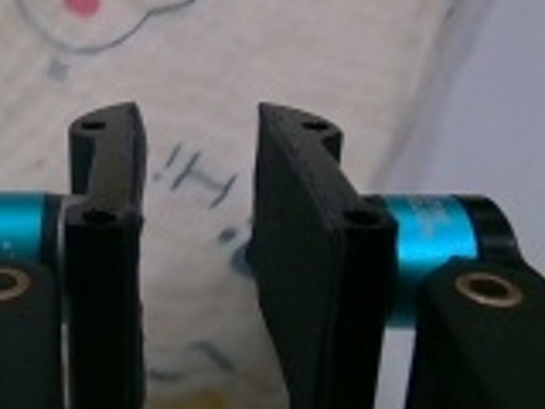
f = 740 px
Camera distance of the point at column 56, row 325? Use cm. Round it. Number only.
6
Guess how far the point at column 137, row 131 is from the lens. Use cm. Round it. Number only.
10
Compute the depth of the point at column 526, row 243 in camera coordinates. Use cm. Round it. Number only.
17
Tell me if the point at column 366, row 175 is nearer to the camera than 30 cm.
Yes
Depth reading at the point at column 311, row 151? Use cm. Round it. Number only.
10
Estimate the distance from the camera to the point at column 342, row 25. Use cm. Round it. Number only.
18
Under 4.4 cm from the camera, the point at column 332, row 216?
No
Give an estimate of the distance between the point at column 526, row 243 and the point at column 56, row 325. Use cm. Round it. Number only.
12
